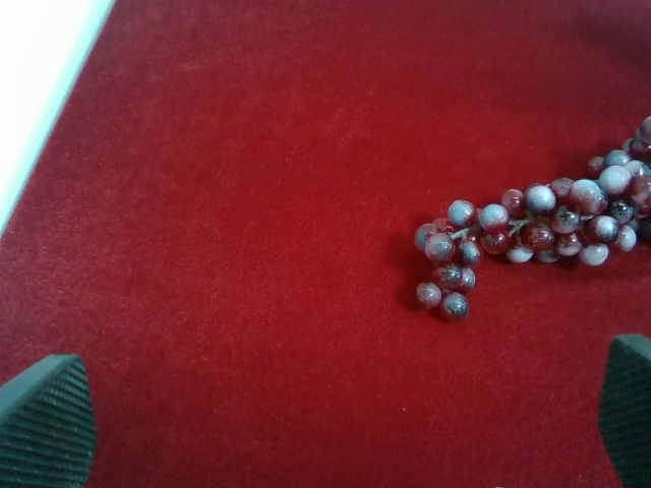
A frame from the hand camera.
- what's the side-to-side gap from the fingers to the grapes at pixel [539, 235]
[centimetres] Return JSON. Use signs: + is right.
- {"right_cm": 13.3}
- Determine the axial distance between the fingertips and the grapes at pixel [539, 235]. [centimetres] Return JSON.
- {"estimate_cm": 26.4}
